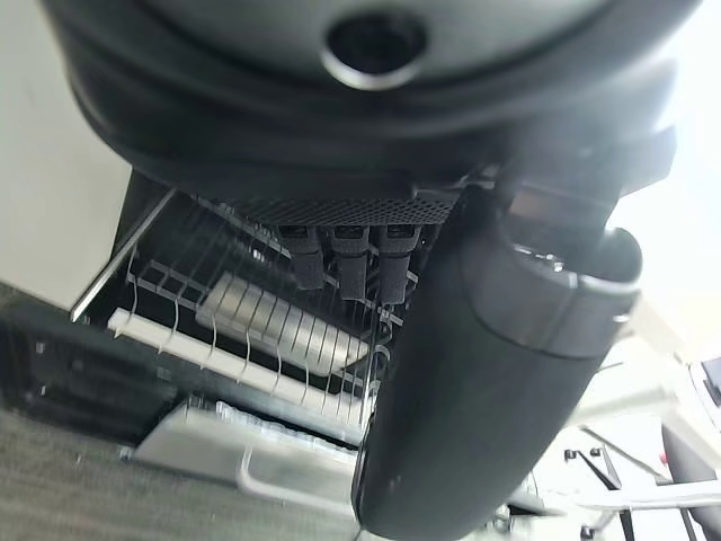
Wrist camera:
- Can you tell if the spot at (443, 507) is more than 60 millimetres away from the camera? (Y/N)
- Y.
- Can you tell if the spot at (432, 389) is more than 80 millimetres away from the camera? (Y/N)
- N.
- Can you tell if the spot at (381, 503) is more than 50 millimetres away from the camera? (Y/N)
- Y.
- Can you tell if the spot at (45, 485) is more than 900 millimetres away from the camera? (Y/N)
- N.
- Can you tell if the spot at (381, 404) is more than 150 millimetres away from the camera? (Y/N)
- N.
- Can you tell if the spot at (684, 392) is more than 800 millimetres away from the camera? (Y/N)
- N.
